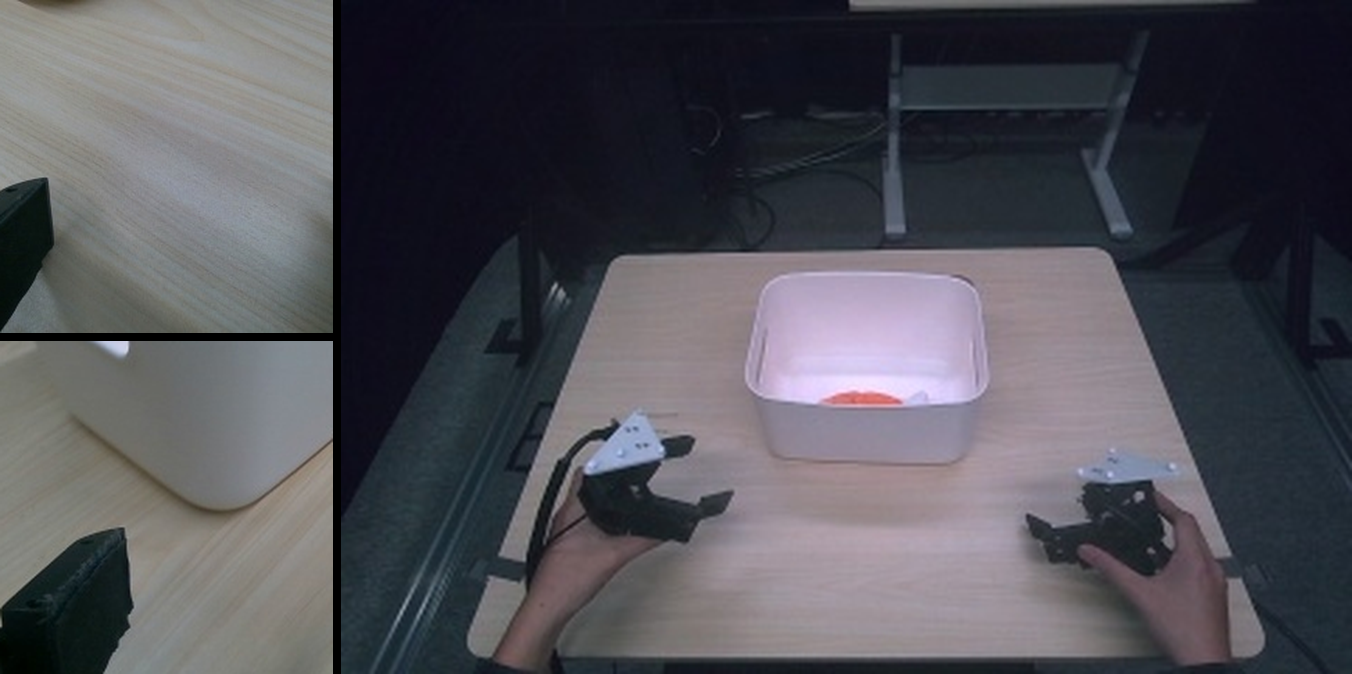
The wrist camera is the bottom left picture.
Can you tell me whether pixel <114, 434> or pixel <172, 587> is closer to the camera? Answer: pixel <172, 587>
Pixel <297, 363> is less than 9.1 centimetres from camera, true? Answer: no
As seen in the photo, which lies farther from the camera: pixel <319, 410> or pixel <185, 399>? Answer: pixel <319, 410>
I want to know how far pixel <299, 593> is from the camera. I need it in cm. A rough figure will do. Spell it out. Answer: nineteen centimetres
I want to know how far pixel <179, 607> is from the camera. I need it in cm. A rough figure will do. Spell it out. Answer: nineteen centimetres
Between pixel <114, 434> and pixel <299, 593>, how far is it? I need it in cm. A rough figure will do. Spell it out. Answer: fourteen centimetres
